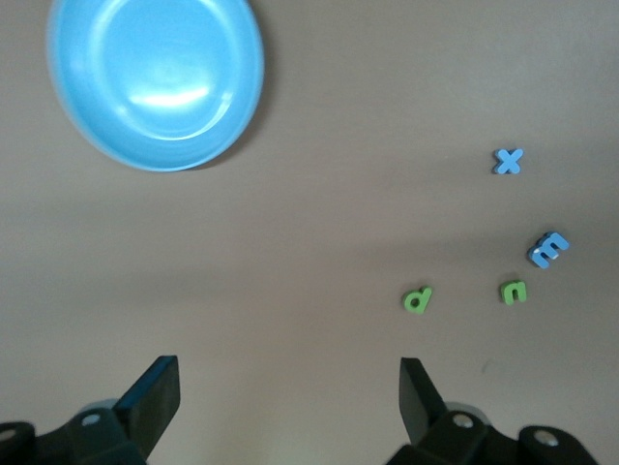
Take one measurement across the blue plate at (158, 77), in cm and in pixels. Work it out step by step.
Physical size ~ 19.8 cm
Edge pixels: (55, 85), (261, 85)
Apparent size = 261 - 55 = 206 px
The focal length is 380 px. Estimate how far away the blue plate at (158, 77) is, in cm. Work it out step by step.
Distance from the camera = focal length * physical size / apparent size = 380 * 19.8 / 206 = 36.5 cm
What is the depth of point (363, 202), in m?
0.40
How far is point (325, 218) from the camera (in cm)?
40.1
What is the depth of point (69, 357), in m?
0.46
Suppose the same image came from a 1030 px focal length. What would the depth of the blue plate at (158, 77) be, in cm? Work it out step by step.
Distance from the camera = focal length * physical size / apparent size = 1030 * 19.8 / 206 = 99.0 cm
